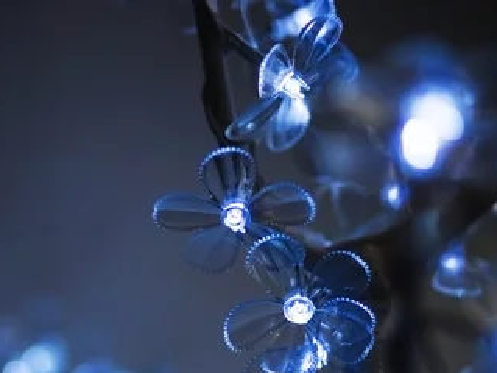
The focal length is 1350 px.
(1) For my lab report, what is the width of the clear plastic petal at column 346, row 331? Use a full sentence.
Solution: The clear plastic petal at column 346, row 331 is approximately 0.6 inches in width.
